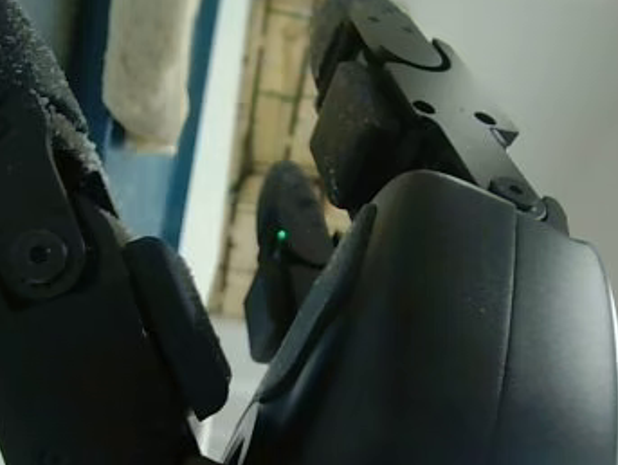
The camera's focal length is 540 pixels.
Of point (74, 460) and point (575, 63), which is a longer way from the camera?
Point (575, 63) is farther.
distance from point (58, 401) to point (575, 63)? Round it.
364 centimeters or so.
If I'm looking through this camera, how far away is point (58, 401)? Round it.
I'd say 7 centimeters.
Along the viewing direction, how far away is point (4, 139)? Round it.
The depth is 7 centimeters.
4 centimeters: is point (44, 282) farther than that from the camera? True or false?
true
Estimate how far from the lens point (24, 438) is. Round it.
It's 6 centimeters away.
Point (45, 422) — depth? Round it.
I'd say 7 centimeters.
